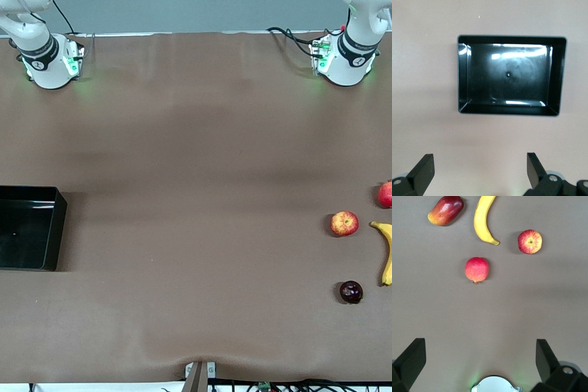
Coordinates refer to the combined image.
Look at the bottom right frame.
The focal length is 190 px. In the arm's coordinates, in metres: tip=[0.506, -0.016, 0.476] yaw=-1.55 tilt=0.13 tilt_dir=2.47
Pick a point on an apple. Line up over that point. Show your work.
Apple: pixel (530, 241)
Where the gripper would land: (501, 269)
Error right in the picture ~ 0.087 m
Error up in the picture ~ 0.091 m
Picture right, in the arm's axes = (cos(yaw), sin(yaw)) = (cos(-1.55), sin(-1.55)) = (0.021, -1.000)
Picture up, in the arm's axes = (-sin(yaw), cos(yaw)) = (1.000, 0.021)
Move = error right * picture right + error up * picture up = 0.087 * (0.021, -1.000) + 0.091 * (1.000, 0.021) = (0.093, -0.085) m
New position = tip + move = (0.506, -0.016) + (0.093, -0.085) = (0.599, -0.101) m
Length of the move = sqrt(0.093**2 + (-0.085)**2) = 0.126 m
Lined up to begin with (within 0.02 m)? 0.126 >= 0.02, so no
